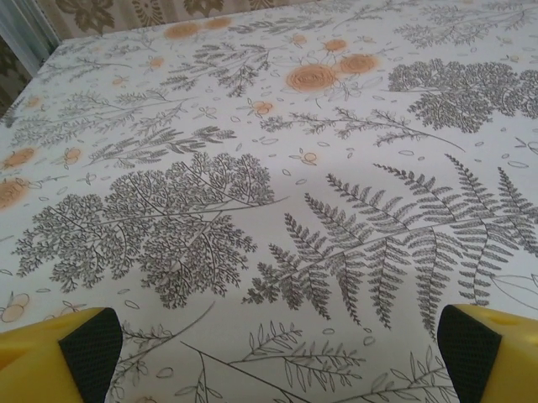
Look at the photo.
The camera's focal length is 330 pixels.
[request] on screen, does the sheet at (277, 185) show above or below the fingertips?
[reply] above
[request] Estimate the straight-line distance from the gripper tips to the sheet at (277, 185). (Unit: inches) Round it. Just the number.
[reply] 4
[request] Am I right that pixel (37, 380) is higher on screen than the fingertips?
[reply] no
